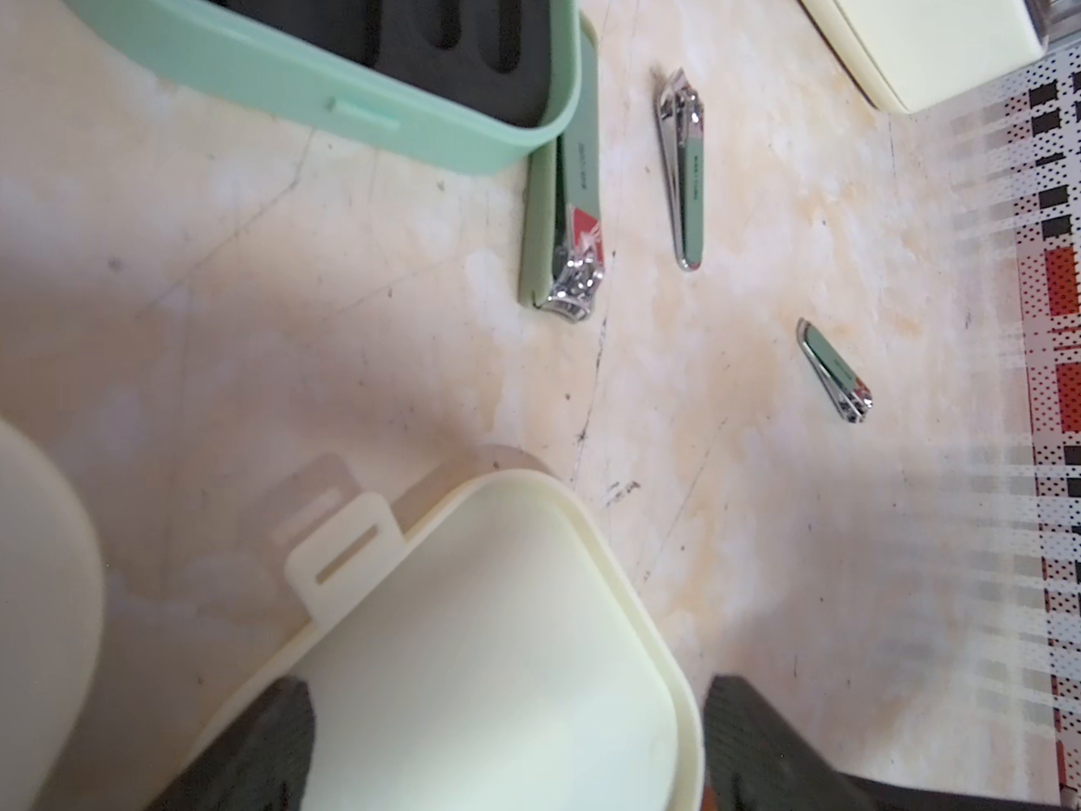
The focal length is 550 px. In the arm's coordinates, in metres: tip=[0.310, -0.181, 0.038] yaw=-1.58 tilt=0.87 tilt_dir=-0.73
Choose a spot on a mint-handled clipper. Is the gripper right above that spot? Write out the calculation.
Mint-handled clipper: pixel (683, 114)
Spot straight below the gripper: (430, 669)
Gap right in the image: about 0.087 m
Gap up in the image: about 0.147 m
Image right, in the arm's axes = (cos(yaw), sin(yaw)) = (cos(-1.58), sin(-1.58)) = (-0.009, -1.000)
Image up, in the arm's axes = (-sin(yaw), cos(yaw)) = (1.000, -0.009)
Move = gap right * image right + gap up * image up = 0.087 * (-0.009, -1.000) + 0.147 * (1.000, -0.009) = (0.146, -0.088) m
Target = tip + move = (0.310, -0.181) + (0.146, -0.088) = (0.456, -0.269) m
Length of the move = sqrt(0.146^2 + (-0.088)^2) = 0.170 m
Lined up (within 0.02 m)? 0.170 >= 0.02, so no
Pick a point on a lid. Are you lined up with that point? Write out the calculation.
Lid: pixel (509, 749)
Spot straight below the gripper: (430, 669)
Gap right in the image: about 0.021 m
Gap up in the image: about -0.020 m
Image right, in the arm's axes = (cos(yaw), sin(yaw)) = (cos(-1.58), sin(-1.58)) = (-0.009, -1.000)
Image up, in the arm's axes = (-sin(yaw), cos(yaw)) = (1.000, -0.009)
Move = gap right * image right + gap up * image up = 0.021 * (-0.009, -1.000) + (-0.020) * (1.000, -0.009) = (-0.020, -0.021) m
Target = tip + move = (0.310, -0.181) + (-0.020, -0.021) = (0.290, -0.202) m
Length of the move = sqrt((-0.020)^2 + (-0.021)^2) = 0.029 m
Lined up (within 0.02 m)? 0.029 >= 0.02, so no
